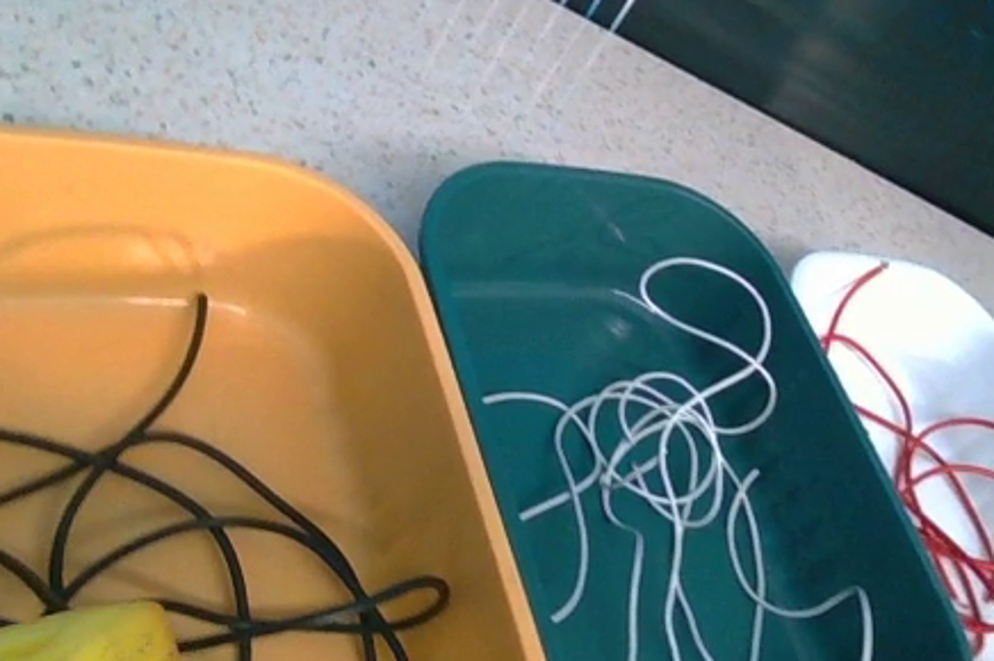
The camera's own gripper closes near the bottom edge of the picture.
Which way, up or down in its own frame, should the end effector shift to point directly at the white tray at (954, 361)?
Go down.
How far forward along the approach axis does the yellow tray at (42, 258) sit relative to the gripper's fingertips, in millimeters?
174 mm.
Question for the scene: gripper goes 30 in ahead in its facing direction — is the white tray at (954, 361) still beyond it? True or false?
False.
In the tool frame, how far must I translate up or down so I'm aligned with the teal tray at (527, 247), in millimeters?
Shift 64 mm down.
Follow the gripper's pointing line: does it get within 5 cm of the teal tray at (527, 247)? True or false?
False.
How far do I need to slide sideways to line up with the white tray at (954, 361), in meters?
0.183 m right, roughly.
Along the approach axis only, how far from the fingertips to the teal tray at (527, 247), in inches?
10.9 in forward.
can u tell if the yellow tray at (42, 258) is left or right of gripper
Looks like left.
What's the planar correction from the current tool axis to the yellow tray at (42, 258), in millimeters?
Move 172 mm left and 27 mm down.
